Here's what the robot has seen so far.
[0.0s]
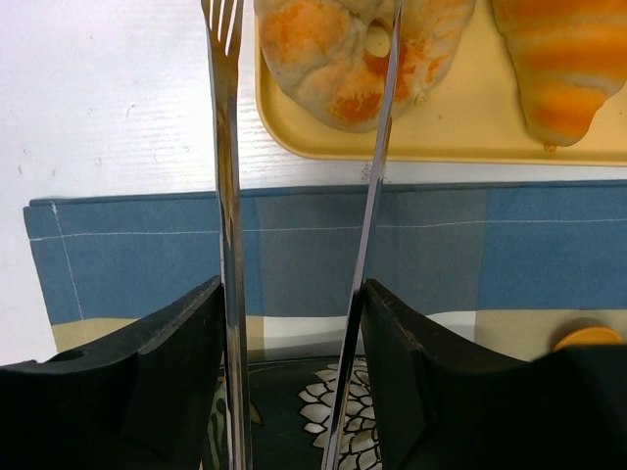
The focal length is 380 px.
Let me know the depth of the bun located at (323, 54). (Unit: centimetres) 17.3
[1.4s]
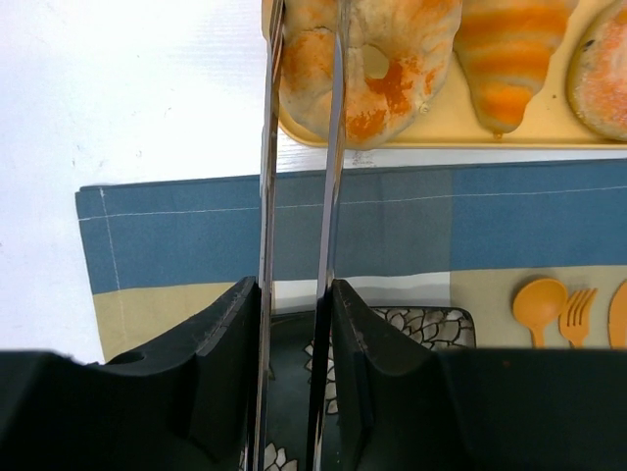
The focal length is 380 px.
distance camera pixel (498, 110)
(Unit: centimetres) 25.3
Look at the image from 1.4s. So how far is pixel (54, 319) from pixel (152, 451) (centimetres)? 30.7
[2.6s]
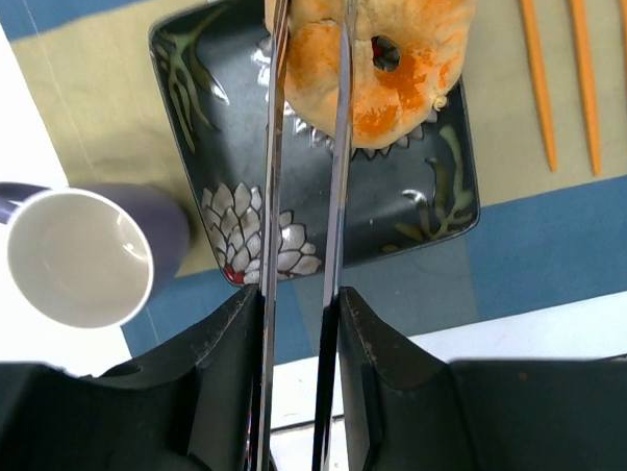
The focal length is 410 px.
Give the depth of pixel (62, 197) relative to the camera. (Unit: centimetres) 21.7
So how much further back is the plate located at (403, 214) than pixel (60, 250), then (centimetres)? 4.6
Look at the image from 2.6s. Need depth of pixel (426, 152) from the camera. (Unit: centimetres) 28.6
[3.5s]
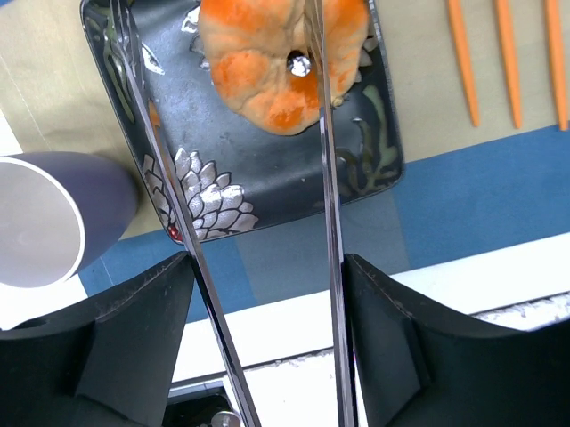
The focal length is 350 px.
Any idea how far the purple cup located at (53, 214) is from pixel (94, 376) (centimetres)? 23.8
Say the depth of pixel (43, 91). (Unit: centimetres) 26.8
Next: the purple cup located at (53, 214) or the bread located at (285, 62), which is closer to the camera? bread
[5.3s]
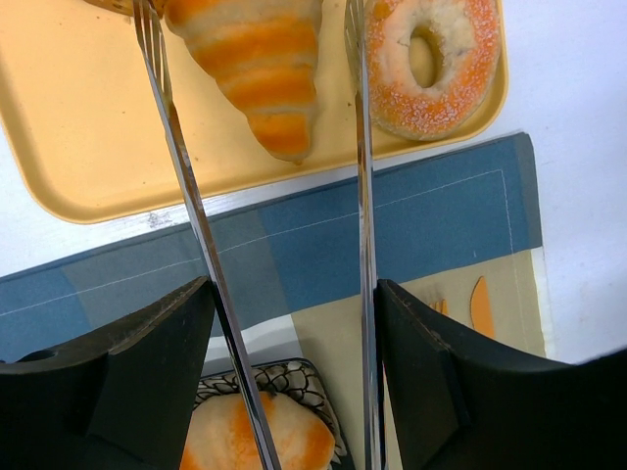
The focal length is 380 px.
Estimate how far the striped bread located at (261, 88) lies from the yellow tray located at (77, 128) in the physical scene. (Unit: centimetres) 12.4
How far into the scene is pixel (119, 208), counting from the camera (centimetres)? 24.6
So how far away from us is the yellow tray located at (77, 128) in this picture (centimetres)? 23.5
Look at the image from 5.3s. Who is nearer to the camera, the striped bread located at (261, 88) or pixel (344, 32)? striped bread located at (261, 88)
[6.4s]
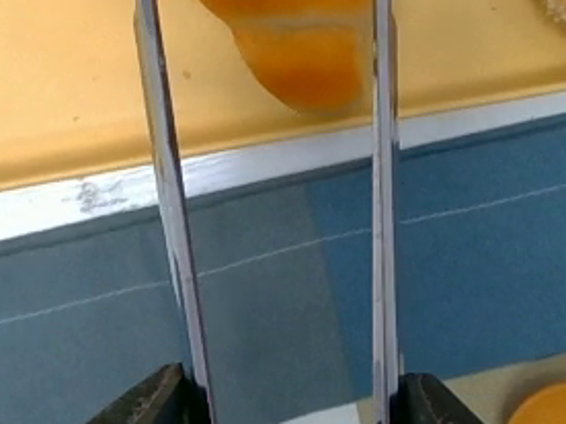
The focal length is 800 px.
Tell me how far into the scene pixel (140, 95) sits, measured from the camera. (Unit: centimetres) 25.9
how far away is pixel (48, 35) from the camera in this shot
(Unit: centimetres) 25.7
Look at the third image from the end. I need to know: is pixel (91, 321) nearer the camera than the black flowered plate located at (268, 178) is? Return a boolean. True
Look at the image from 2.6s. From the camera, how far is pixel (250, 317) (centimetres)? 12.5
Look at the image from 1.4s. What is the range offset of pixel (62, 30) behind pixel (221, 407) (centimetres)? 17.6
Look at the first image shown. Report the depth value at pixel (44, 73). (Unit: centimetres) 21.8
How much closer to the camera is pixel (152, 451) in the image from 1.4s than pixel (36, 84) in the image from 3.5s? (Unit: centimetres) 20.7
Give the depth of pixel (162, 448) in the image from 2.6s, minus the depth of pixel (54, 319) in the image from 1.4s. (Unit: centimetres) -24.6
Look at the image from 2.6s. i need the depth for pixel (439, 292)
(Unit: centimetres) 32.4
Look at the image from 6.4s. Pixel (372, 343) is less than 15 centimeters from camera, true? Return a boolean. False
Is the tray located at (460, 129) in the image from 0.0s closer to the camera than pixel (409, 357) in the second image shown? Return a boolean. False
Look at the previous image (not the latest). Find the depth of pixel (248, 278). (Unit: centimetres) 26.4
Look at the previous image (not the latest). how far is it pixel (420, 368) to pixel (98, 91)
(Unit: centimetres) 24.3
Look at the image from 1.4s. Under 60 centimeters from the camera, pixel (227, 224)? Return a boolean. True
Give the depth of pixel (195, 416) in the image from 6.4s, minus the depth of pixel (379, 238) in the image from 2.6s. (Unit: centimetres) -15.3
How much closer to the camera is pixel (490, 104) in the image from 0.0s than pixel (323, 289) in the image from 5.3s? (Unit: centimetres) 5.8
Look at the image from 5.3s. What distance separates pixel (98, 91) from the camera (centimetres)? 23.2
